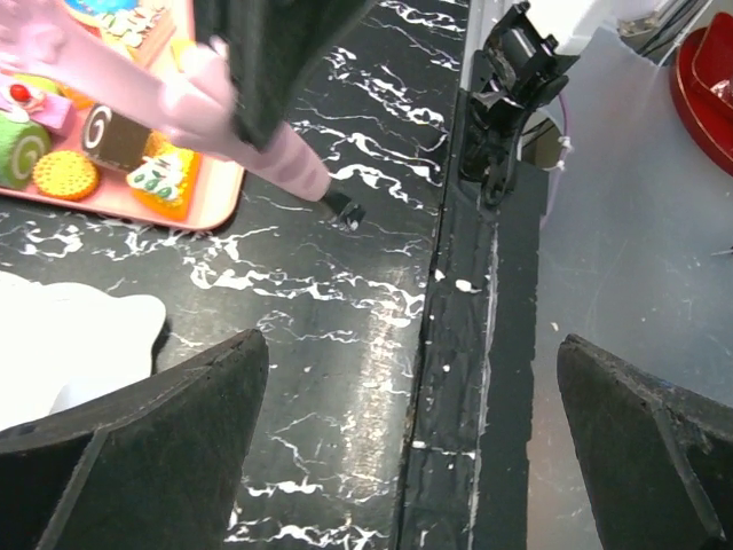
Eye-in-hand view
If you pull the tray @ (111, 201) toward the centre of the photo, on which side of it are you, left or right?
Right.
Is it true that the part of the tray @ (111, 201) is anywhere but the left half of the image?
No.
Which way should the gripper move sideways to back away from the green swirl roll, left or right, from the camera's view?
Right.
